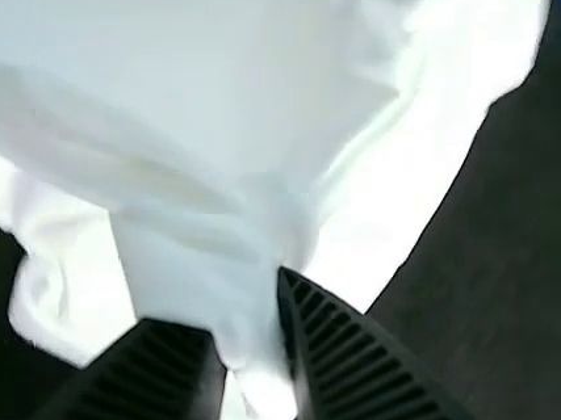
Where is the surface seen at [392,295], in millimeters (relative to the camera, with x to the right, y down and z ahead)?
(44, 34, 236)

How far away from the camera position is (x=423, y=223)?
205 mm

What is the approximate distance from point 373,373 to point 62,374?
0.583 feet

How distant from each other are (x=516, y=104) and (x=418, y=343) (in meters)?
0.101

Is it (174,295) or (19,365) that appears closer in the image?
(174,295)

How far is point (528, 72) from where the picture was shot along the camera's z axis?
209 mm

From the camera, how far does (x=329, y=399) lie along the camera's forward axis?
94 millimetres

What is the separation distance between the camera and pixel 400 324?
0.240 m

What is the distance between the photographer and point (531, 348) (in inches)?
9.72

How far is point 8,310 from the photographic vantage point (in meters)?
0.230

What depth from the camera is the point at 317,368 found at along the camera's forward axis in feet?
0.329

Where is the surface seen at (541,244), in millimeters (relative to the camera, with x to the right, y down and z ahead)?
(101, 13, 232)

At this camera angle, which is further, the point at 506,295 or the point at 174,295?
the point at 506,295

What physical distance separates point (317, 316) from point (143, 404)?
3.6 centimetres

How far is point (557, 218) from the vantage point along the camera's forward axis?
22.9 cm

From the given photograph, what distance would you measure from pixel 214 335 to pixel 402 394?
0.037 meters

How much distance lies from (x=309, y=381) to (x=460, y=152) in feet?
0.411

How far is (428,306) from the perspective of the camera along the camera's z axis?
0.238 metres

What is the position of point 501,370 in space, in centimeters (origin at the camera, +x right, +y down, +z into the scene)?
(9.1, 6.6, 24.9)

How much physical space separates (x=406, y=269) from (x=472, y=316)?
3.5cm
